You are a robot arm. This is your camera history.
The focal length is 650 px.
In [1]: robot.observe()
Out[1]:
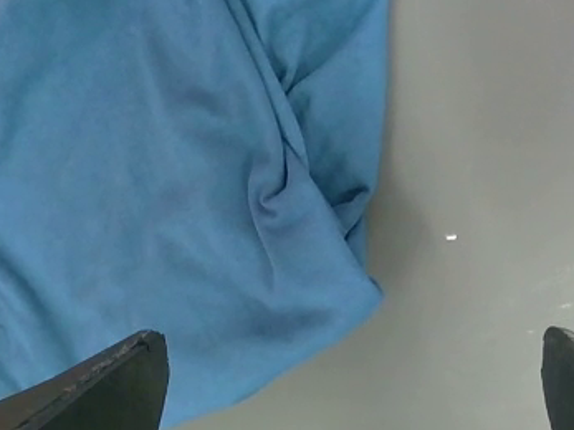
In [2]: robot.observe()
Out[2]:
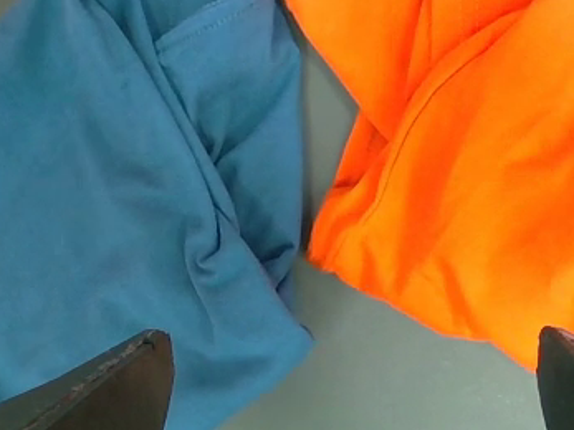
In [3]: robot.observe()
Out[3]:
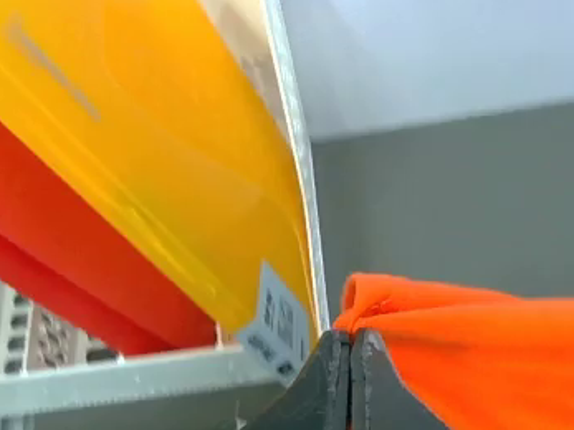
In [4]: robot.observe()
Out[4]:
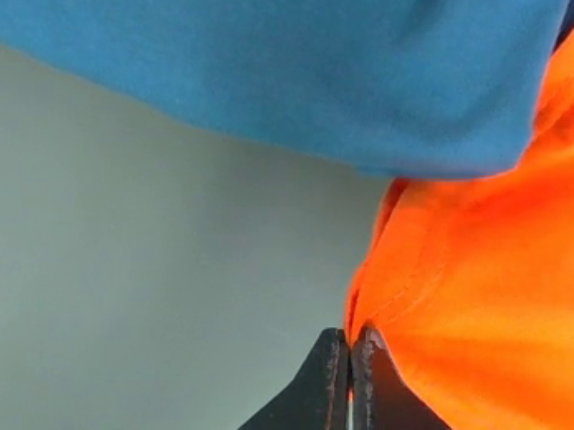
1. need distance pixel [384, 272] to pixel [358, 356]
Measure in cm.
6.1 cm
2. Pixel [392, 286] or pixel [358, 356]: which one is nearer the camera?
pixel [358, 356]
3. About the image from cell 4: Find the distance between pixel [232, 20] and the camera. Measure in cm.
16.6 cm
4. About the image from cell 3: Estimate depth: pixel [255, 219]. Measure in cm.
45.3 cm
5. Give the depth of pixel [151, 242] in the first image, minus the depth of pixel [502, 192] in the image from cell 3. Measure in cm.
-34.7 cm
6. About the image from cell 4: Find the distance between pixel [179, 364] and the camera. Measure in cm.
23.4 cm
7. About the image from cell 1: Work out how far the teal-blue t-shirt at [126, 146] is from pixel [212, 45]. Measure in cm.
6.4 cm
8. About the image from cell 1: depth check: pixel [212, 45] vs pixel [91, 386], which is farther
pixel [212, 45]
